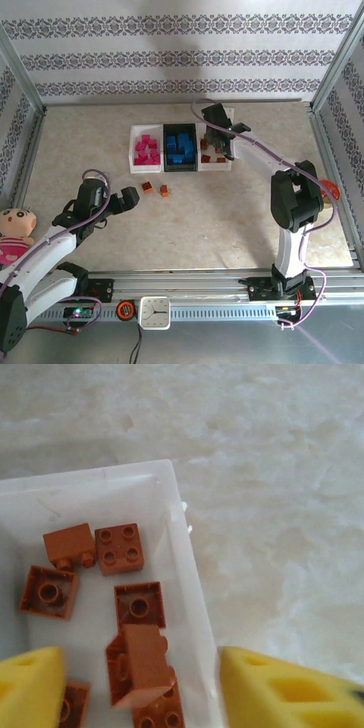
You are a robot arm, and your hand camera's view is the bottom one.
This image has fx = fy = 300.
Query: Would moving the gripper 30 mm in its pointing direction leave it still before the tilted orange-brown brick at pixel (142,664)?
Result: No.
